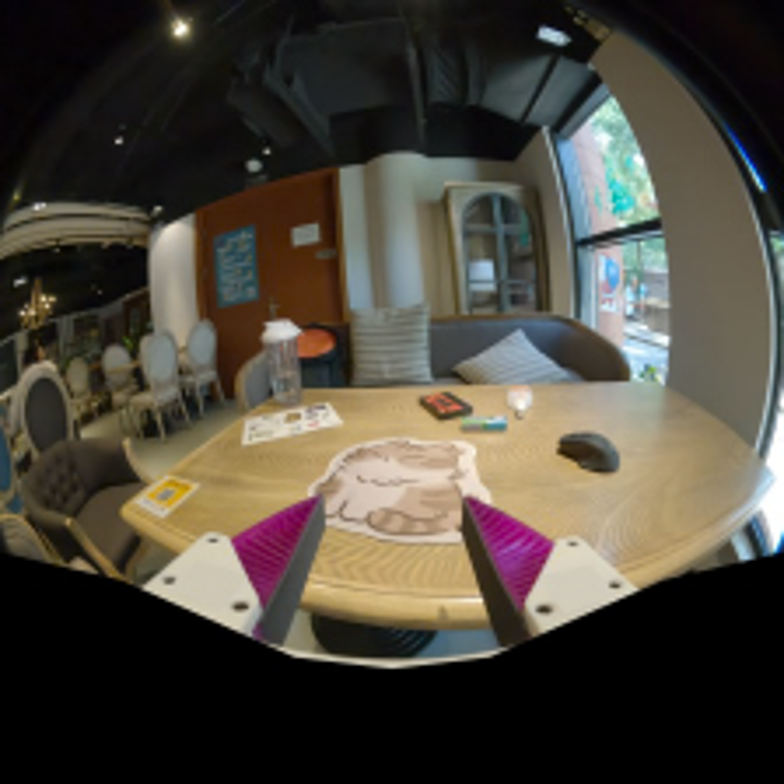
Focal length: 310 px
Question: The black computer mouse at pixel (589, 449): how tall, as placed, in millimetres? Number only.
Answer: 32

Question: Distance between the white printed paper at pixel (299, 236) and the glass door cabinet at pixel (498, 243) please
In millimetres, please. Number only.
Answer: 1918

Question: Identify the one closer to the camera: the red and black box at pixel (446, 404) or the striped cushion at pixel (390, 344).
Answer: red and black box

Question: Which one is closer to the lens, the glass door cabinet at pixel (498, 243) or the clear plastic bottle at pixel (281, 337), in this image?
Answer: clear plastic bottle

